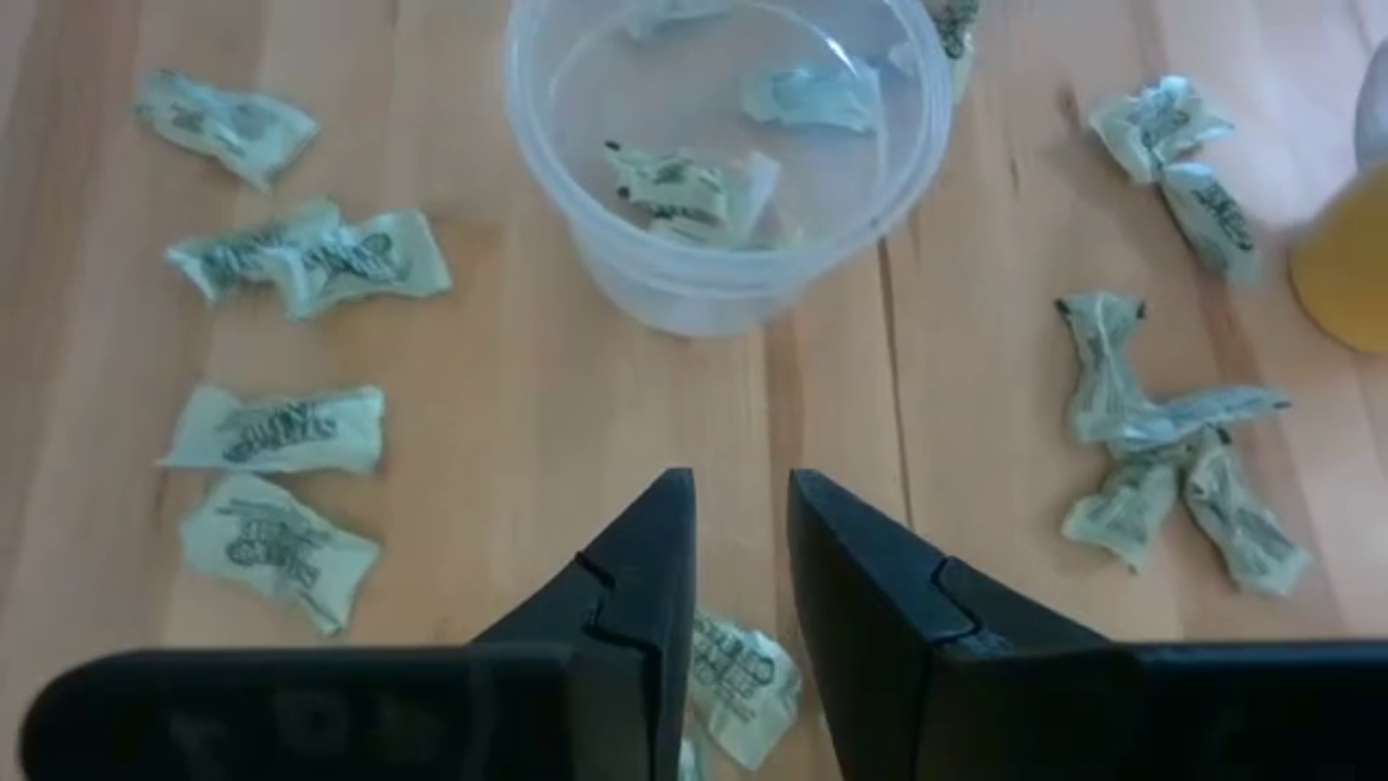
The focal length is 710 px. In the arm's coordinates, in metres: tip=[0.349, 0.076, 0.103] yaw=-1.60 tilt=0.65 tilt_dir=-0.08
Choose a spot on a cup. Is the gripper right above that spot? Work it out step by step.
Cup: at (727, 161)
Where the gripper would land: (711, 553)
Gap right in the picture ≈ 0.007 m
Gap up in the picture ≈ 0.136 m
Picture right, in the arm's axes = (cos(yaw), sin(yaw)) = (cos(-1.60), sin(-1.60)) = (-0.029, -1.000)
Picture up, in the arm's axes = (-sin(yaw), cos(yaw)) = (1.000, -0.029)
Move = gap right × picture right + gap up × picture up = 0.007 × (-0.029, -1.000) + 0.136 × (1.000, -0.029) = (0.136, -0.011) m
Goal = tip + move = (0.349, 0.076) + (0.136, -0.011) = (0.485, 0.065) m
Distance to move = √(0.136² + (-0.011)²) = 0.136 m
Lined up (within 0.02 m)? 0.136 ≥ 0.02, so no
